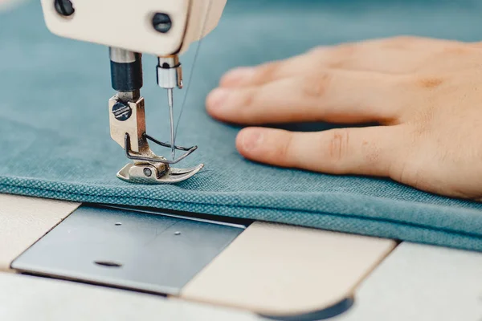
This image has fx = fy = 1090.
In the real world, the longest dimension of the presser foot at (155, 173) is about 30 mm.
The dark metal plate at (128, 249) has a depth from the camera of 351 mm.
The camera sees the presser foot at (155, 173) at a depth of 376 mm.
